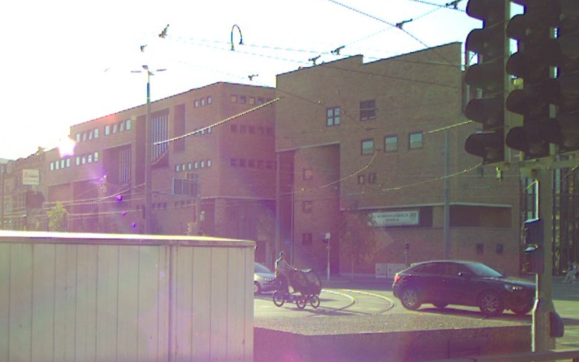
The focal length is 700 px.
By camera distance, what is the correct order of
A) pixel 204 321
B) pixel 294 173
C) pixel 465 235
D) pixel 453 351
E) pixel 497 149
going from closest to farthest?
1. pixel 497 149
2. pixel 453 351
3. pixel 204 321
4. pixel 465 235
5. pixel 294 173

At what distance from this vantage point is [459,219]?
239 ft

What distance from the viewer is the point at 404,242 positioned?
68.5 m

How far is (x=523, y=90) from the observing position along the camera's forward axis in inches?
223

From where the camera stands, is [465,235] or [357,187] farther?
[357,187]

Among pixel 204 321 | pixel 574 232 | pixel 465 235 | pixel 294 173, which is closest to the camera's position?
pixel 204 321

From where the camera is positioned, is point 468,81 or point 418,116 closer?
point 468,81

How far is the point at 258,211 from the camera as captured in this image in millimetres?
72104

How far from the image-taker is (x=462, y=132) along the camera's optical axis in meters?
6.07

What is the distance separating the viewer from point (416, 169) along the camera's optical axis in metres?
68.5

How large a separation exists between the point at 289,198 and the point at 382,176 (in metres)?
9.02

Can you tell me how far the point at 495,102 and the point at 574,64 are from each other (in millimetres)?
613

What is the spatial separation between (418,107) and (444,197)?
8487 mm

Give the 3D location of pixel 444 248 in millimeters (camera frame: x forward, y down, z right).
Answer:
(59362, 5297, 11994)

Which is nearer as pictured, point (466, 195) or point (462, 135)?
point (462, 135)

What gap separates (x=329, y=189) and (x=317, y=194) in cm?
147

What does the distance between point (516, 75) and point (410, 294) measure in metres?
18.3

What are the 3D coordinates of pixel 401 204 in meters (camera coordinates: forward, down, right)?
(69.36, 2.30, 10.09)

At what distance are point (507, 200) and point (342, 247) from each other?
15422 mm

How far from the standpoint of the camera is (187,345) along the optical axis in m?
11.7

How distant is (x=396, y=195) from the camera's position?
228ft

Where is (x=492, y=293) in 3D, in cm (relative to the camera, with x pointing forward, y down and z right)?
(2171, 318, 572)

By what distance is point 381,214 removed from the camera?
231ft
